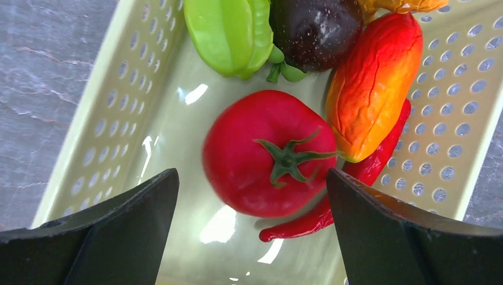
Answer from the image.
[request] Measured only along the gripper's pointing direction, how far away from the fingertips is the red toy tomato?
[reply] 0.006 meters
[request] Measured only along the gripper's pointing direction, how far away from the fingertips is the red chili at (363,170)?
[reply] 0.027 meters
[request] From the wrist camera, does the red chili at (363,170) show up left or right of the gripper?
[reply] right
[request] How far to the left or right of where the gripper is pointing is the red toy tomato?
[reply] right: 0.010 meters
